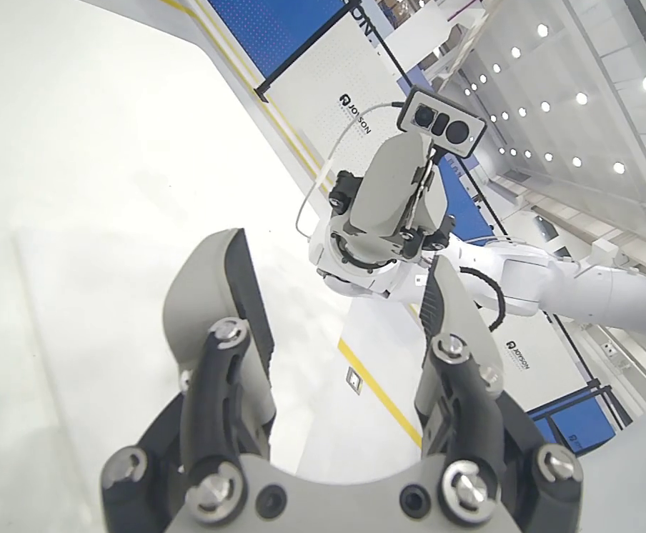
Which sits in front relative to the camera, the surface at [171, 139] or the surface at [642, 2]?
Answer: surface at [171, 139]
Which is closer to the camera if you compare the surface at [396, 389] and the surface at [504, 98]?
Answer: surface at [396, 389]
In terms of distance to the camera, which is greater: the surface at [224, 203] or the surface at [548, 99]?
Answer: surface at [548, 99]
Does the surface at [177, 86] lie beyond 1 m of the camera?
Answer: no
